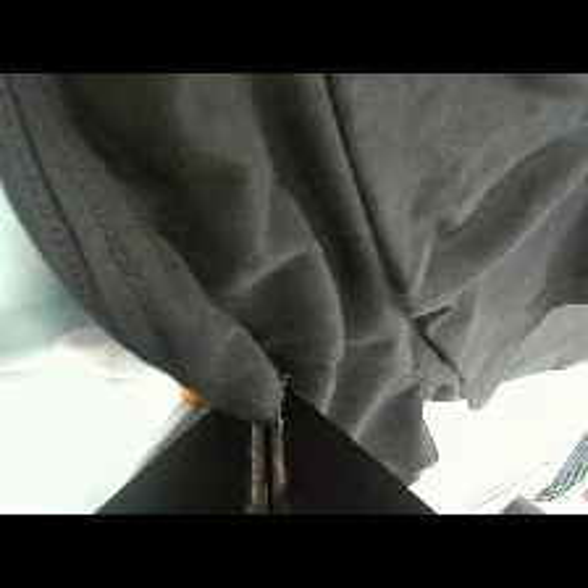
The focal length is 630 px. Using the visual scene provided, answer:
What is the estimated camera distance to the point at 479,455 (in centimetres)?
48.9

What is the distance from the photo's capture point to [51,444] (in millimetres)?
161

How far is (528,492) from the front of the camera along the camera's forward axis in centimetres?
73.9

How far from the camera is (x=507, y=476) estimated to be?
612 mm

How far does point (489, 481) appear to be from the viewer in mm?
568

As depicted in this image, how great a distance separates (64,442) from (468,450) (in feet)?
1.182

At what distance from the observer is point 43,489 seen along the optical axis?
6.65 inches

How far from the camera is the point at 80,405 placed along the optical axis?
0.526 ft

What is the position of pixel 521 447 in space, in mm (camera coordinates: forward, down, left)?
(585, 133, -229)

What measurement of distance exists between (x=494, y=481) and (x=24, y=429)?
0.523m

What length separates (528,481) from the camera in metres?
0.705

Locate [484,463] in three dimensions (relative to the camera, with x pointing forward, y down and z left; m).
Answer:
(0.516, 0.130, -0.172)

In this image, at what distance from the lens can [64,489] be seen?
175 millimetres

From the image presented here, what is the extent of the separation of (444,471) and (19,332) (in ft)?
1.221

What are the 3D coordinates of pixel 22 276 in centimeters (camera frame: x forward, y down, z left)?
(13.0, -0.6, 5.2)
